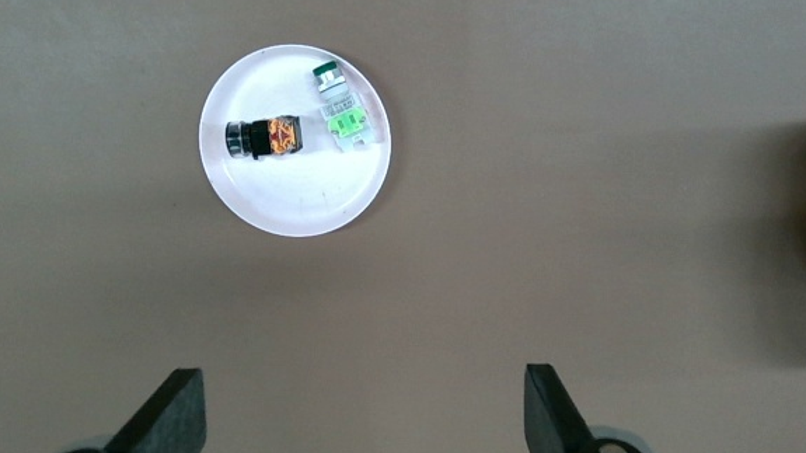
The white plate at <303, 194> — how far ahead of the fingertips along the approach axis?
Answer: around 38.3 centimetres
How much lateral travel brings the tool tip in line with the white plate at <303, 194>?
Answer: 9.0 centimetres to the left
